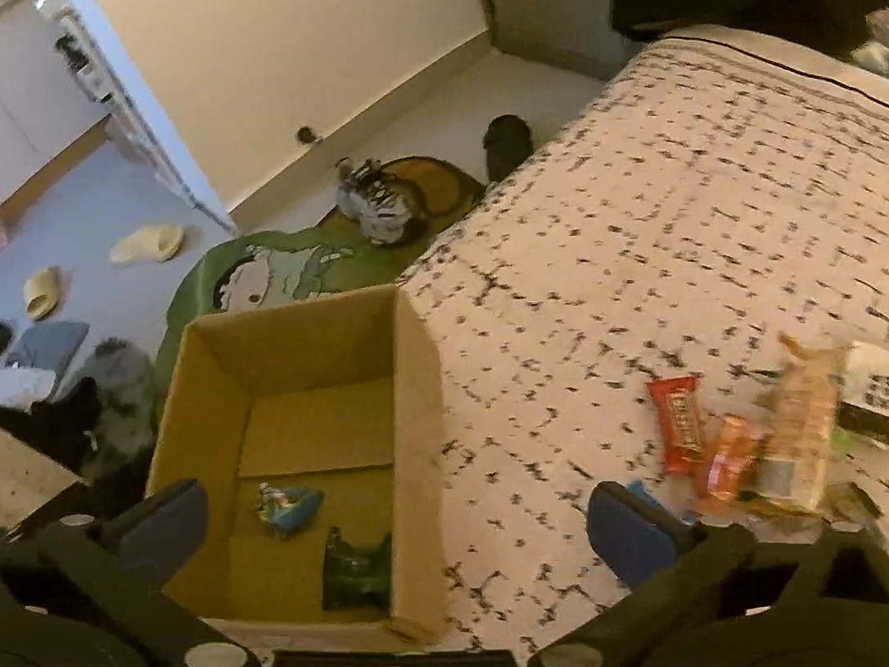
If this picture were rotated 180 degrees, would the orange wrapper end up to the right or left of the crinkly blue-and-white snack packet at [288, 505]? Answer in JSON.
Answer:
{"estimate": "left"}
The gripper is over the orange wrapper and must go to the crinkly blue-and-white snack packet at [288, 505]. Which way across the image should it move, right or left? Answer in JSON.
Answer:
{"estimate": "left"}
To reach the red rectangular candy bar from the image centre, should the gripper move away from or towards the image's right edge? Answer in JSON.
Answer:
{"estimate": "towards"}
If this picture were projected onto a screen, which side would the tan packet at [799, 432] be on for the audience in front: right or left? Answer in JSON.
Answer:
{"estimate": "right"}
